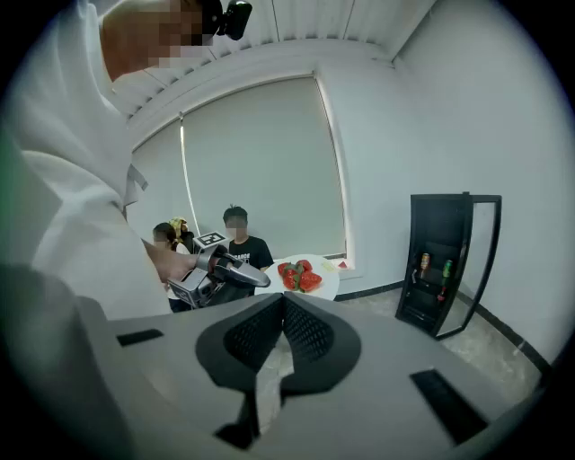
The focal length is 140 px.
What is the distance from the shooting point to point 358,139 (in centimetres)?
97.7

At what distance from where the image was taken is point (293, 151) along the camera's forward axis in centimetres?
120.2

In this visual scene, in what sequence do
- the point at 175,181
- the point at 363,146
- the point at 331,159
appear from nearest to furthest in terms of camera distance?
the point at 363,146, the point at 331,159, the point at 175,181

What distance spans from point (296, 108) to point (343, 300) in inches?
80.73

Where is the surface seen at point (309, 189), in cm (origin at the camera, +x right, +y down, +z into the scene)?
(21.5, -37.4, 125.6)

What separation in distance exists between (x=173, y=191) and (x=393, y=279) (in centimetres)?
281.2

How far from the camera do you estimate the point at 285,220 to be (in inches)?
52.91

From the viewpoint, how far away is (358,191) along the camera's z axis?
3.507 ft

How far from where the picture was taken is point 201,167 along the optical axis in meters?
1.335

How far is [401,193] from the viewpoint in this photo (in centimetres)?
101.8

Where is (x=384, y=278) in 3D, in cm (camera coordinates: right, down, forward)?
(101.5, 51.9, 120.0)

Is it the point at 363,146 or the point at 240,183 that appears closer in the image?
the point at 363,146

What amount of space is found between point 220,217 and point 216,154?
711 mm

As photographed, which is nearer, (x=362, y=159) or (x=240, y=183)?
(x=362, y=159)

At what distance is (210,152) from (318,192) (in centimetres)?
125.7

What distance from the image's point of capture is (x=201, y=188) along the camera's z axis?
1.386 meters

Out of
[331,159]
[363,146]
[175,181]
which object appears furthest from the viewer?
[175,181]

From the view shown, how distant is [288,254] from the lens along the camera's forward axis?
141.3 cm

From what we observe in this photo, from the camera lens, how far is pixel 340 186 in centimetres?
121.7

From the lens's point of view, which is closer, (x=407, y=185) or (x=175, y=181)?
(x=407, y=185)

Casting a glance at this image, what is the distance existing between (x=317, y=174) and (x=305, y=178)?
124mm

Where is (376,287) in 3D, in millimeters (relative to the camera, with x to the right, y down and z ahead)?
(956, 624, 1229)

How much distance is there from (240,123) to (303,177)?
2.971 ft
